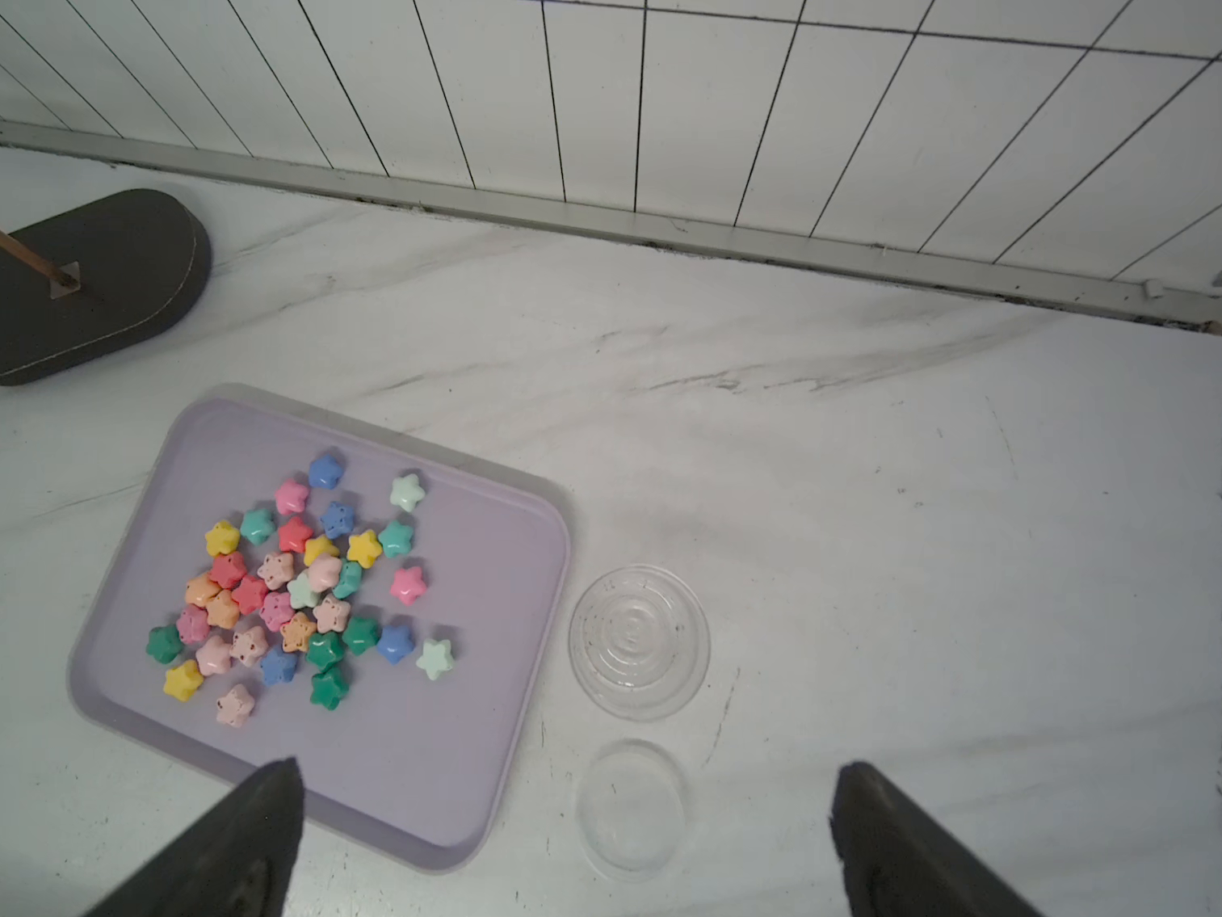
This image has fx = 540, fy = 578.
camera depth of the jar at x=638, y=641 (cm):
35.2
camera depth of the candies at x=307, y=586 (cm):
36.1
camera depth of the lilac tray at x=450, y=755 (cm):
34.4
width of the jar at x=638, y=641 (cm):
9.1
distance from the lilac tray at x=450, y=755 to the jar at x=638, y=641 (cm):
13.7
